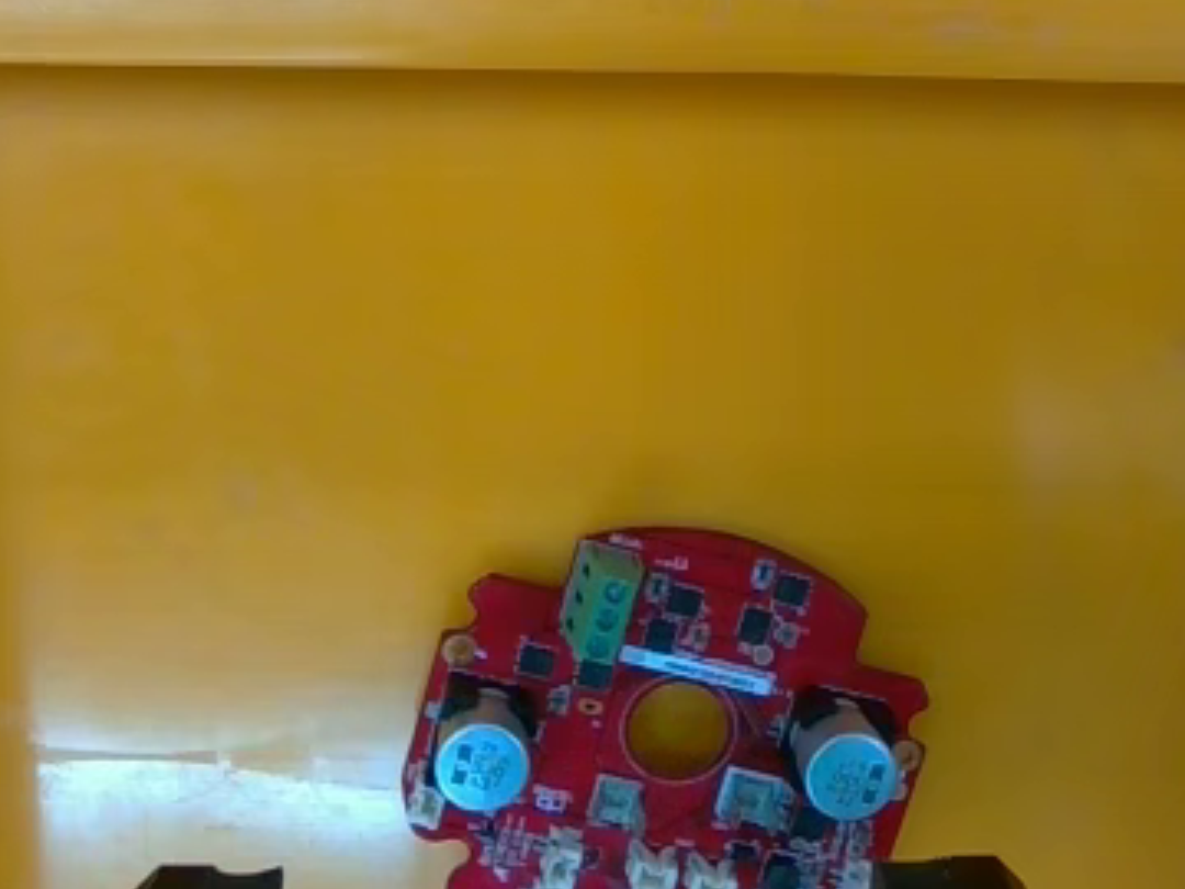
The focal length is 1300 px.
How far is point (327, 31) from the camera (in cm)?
14.2
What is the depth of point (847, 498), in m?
0.23
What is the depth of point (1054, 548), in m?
0.23
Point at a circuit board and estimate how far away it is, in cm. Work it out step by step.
Location: (659, 765)
Edge pixels: (428, 685), (894, 840)
Span in the image = √((894 − 428)² + (840 − 685)²) = 491 px
True span ≈ 9.1 cm
Distance = focal length × true span / span in the image = 1300 × 9.1 / 491 = 24.1 cm
